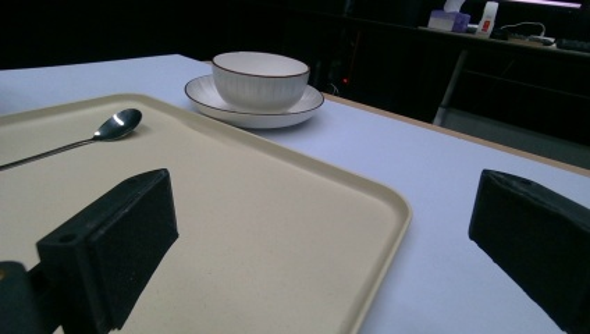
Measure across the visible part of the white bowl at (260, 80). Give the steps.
Actual size ≈ 10.1 cm
Edges: (213, 75), (304, 88)
Size in pixels = √((304 − 213)² + (88 − 75)²) = 92 px
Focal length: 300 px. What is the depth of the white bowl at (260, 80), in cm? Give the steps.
Depth = focal length × actual size / size in pixels = 300 × 10.1 / 92 = 32.9 cm
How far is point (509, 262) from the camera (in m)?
0.079
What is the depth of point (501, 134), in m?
1.551
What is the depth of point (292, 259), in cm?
19.0
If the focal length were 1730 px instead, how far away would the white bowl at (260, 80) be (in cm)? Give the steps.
Depth = focal length × actual size / size in pixels = 1730 × 10.1 / 92 = 189.9 cm
